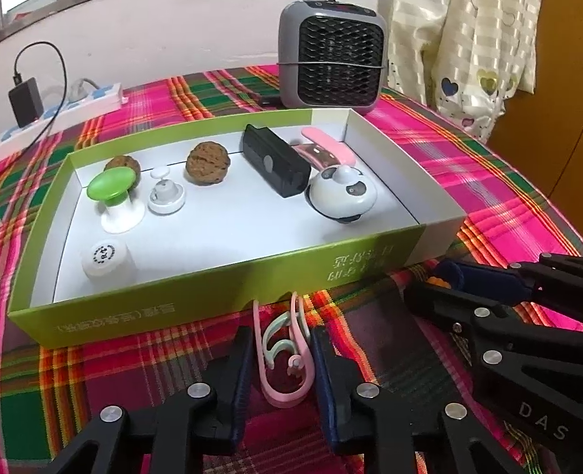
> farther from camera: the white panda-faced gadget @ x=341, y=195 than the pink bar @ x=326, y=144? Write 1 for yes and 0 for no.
0
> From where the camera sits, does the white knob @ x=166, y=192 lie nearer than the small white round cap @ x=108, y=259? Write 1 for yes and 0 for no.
0
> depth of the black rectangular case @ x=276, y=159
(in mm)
187 millimetres
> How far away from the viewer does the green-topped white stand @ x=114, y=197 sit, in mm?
150 millimetres
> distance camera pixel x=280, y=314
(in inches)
5.2 inches
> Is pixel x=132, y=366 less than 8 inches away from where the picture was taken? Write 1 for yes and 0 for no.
1
